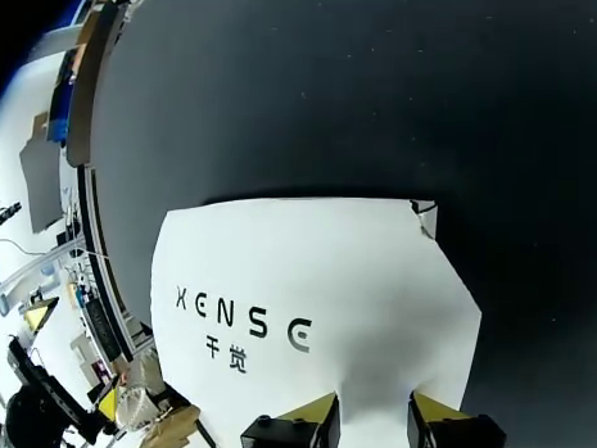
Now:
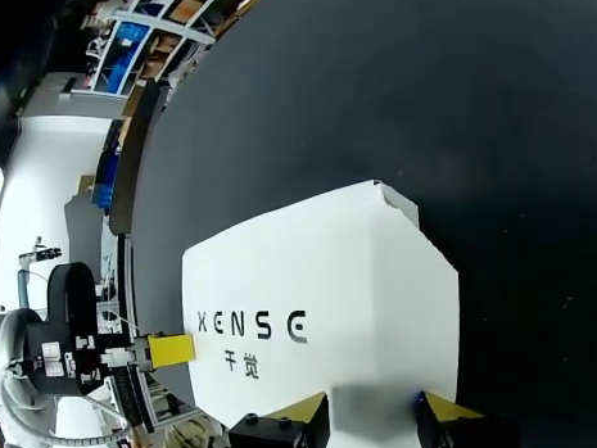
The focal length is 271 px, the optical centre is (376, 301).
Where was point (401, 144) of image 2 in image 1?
[421, 153]
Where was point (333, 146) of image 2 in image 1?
[338, 131]
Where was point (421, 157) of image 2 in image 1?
[441, 176]
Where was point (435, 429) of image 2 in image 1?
on the gripper
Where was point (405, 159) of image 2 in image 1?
[423, 174]
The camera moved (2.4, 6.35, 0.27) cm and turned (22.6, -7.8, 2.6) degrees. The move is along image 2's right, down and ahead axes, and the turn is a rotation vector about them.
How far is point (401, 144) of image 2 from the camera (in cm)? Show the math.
In image 1: (421, 153)
Lens distortion: too large to triangulate
Estimated depth ≈ 13.3 cm
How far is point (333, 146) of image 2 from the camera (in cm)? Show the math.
In image 1: (338, 131)
Lens distortion: too large to triangulate
Estimated depth ≈ 15.5 cm
